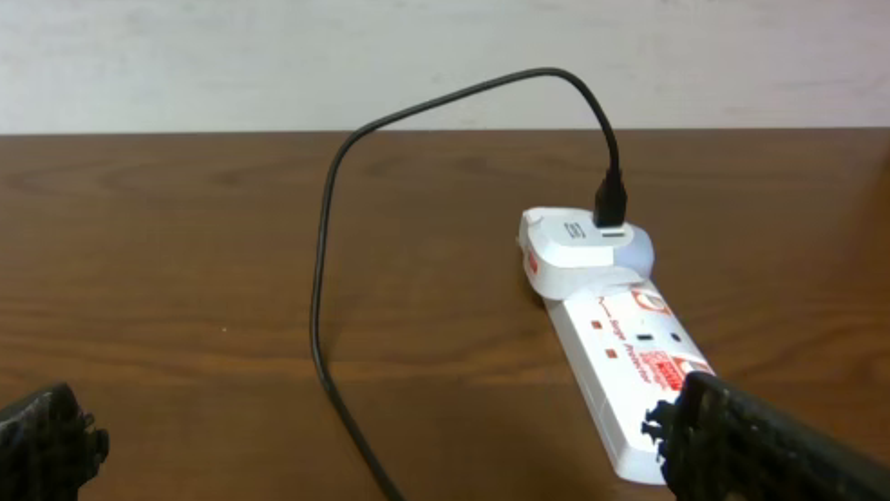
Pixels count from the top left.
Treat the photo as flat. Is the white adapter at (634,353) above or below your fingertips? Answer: The white adapter at (634,353) appears above the fingertips in the photo.
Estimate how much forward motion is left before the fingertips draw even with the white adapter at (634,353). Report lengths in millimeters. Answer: 172mm or so.
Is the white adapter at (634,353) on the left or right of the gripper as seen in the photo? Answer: Right!
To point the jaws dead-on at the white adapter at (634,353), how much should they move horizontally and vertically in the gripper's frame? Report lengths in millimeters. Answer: The gripper should go 135mm right and 114mm down.
